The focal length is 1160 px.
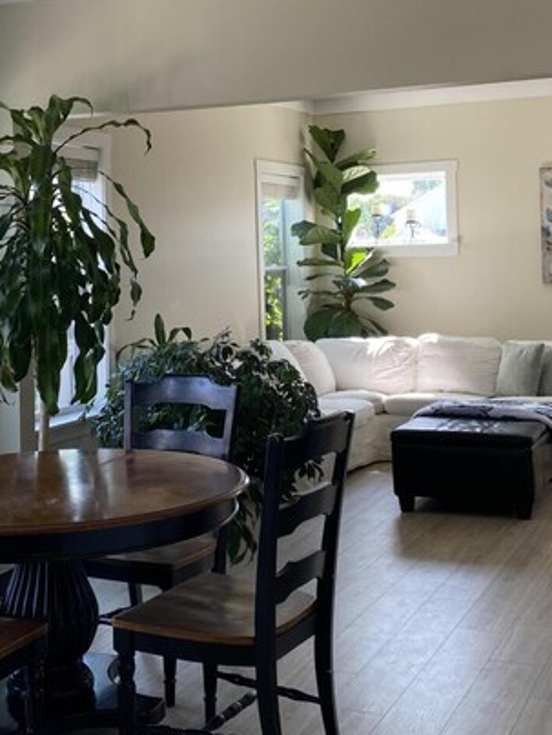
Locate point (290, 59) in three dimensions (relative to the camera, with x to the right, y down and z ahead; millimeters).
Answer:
(59, -1222, 4505)

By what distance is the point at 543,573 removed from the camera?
5148mm

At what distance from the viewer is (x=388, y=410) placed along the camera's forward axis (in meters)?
7.91

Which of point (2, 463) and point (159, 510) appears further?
point (2, 463)

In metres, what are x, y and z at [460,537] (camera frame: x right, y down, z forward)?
(0.91, 0.83, 5.88)

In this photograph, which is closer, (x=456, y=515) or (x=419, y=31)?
(x=419, y=31)

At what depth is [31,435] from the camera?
17.0 ft

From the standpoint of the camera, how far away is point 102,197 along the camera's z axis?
602cm

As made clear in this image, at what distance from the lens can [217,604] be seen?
10.6ft

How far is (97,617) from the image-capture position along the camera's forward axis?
11.8 ft

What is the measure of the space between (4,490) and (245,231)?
4.85m

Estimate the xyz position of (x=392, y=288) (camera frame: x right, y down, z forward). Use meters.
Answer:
(0.91, -0.62, 9.06)

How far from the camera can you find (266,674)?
9.86ft

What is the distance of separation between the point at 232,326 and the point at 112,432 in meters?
2.78

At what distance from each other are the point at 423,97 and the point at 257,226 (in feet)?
6.01

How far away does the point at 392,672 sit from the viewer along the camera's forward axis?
13.0 ft

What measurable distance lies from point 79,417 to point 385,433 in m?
2.76

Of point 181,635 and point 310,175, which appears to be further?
point 310,175

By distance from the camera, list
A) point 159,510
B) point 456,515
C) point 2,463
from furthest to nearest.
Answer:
point 456,515
point 2,463
point 159,510

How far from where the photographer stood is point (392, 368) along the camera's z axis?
8.21 metres

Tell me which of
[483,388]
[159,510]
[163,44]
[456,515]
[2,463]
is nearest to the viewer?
[159,510]

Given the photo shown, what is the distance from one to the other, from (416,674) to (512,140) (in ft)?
18.4

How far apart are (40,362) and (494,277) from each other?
508 centimetres
